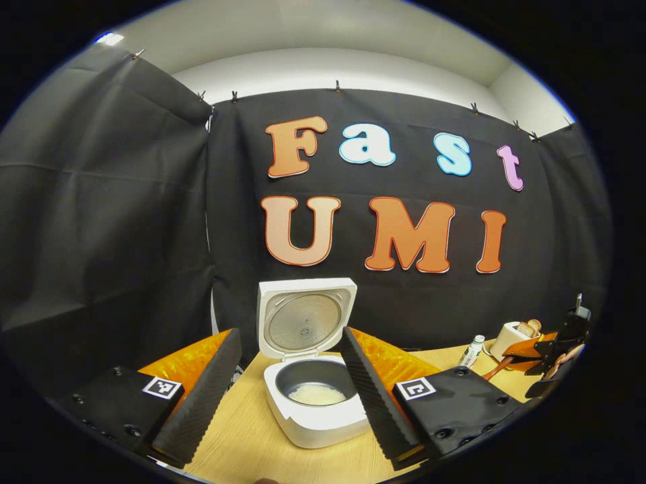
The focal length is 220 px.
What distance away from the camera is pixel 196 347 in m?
0.104

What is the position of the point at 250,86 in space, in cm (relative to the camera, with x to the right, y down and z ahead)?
(-36.0, -101.3, 86.4)

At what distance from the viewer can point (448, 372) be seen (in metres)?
0.072

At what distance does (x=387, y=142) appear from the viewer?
0.818m

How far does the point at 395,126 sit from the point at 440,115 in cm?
29.9

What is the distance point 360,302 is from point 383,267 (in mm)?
186

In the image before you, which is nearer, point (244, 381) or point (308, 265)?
point (244, 381)

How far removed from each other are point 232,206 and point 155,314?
62.6 centimetres

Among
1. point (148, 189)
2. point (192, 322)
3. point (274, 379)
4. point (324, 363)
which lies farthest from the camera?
point (192, 322)

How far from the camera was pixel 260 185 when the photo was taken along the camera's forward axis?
2.911 ft

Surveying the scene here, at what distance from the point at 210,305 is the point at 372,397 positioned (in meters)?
1.024

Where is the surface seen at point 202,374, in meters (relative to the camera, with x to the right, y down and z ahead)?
(-0.058, 0.078, 0.077)

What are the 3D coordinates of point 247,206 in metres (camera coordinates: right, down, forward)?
(-0.334, -0.186, 0.913)

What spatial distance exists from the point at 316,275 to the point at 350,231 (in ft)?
0.811

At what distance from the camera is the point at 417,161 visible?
0.808 meters

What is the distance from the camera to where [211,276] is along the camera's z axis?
0.917 m

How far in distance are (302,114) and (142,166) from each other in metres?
0.739

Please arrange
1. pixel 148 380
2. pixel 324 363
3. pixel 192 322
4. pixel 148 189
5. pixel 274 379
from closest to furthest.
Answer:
pixel 148 380
pixel 274 379
pixel 324 363
pixel 148 189
pixel 192 322

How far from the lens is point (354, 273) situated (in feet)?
2.797

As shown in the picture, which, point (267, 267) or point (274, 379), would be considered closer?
point (274, 379)

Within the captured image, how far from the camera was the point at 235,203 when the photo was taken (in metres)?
0.907

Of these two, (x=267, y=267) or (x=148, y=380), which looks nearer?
(x=148, y=380)

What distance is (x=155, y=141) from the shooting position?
531 millimetres
